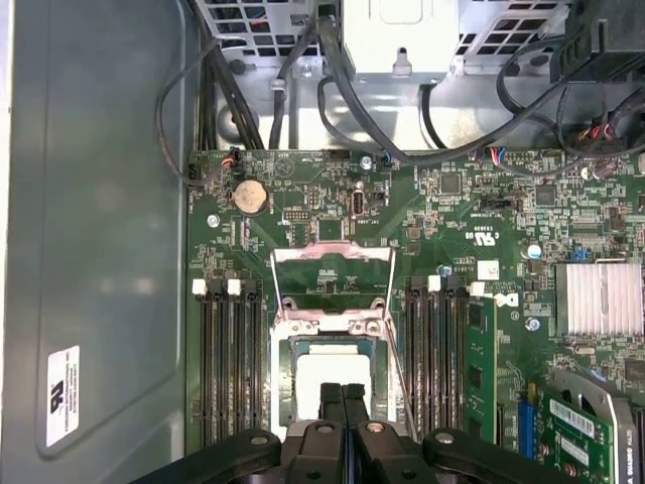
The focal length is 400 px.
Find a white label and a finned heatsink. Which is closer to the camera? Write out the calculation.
White label: pixel (63, 362), depth ≈ 13.6 cm
Finned heatsink: pixel (599, 294), depth ≈ 23.2 cm
Compare the depths: 13.6 < 23.2
Closer: white label
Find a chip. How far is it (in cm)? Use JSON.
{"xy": [450, 184], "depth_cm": 24.5}
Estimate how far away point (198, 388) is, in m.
0.243
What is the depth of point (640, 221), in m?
0.241
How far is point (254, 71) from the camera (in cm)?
26.8
